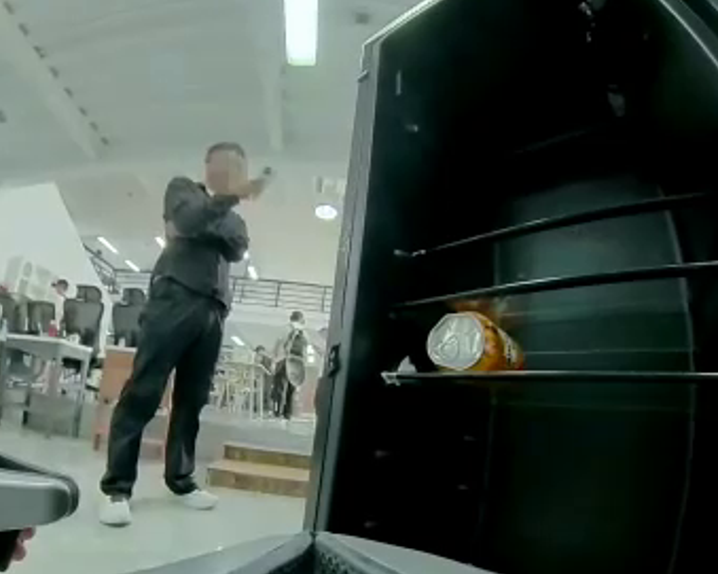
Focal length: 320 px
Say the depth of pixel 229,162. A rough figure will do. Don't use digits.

One thousand five hundred twenty millimetres

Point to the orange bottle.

471,342

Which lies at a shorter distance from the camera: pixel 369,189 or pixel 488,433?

Pixel 369,189

